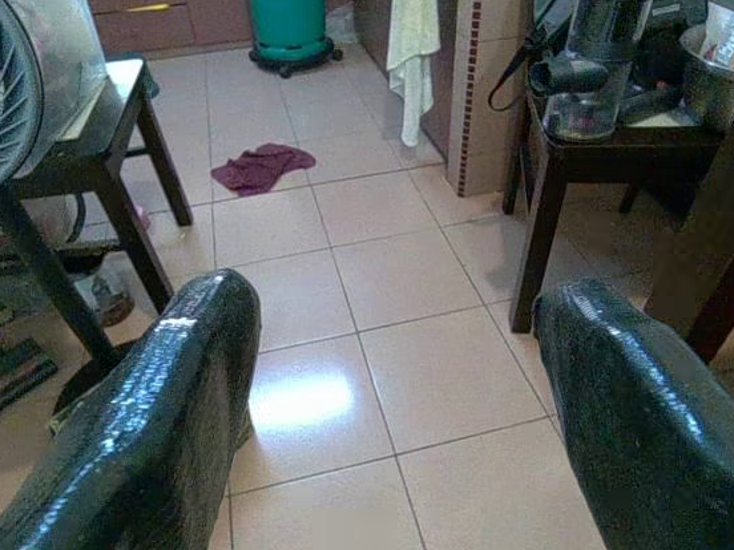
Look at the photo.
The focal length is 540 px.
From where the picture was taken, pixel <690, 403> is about 6.3cm away.
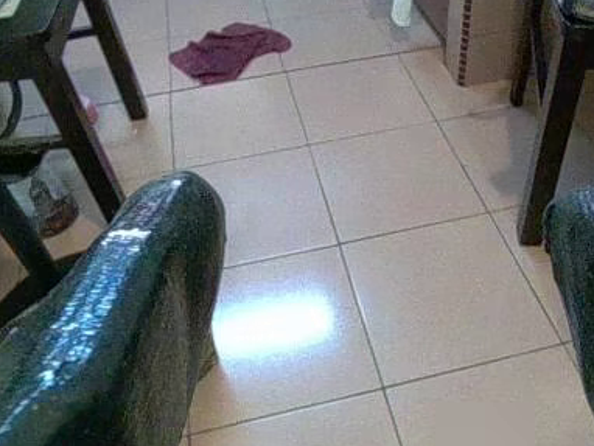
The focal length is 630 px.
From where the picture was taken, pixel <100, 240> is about 7.9cm away.
